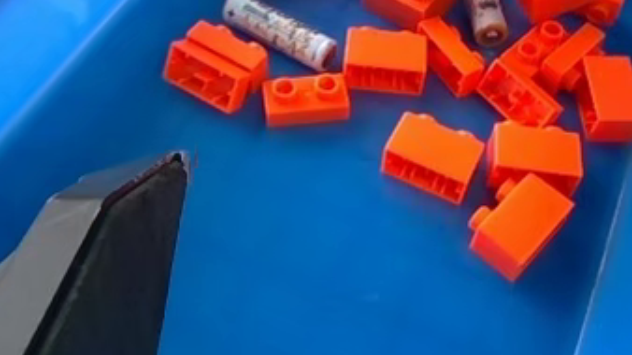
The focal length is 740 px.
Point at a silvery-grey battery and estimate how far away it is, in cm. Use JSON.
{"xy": [255, 17], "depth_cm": 27.0}
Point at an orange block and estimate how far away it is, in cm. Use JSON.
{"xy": [430, 156], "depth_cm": 23.8}
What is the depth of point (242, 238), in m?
0.233
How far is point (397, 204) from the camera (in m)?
0.242
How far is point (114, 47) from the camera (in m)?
0.270
